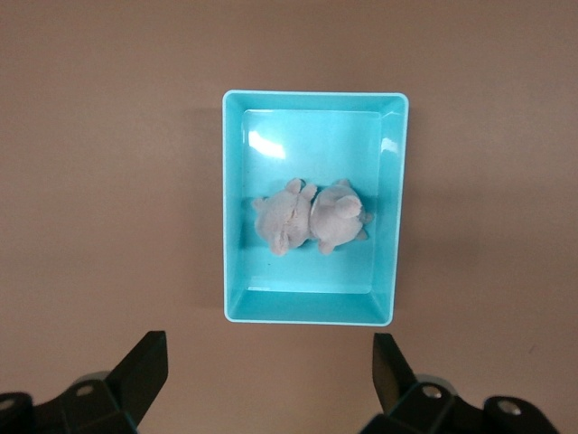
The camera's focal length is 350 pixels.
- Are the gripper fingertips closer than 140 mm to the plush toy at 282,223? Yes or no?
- no
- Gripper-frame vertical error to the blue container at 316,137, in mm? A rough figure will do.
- up: 159 mm
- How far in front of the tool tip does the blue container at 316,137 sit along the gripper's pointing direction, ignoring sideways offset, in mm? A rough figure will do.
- 409 mm
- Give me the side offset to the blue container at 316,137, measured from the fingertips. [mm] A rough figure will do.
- right: 49 mm
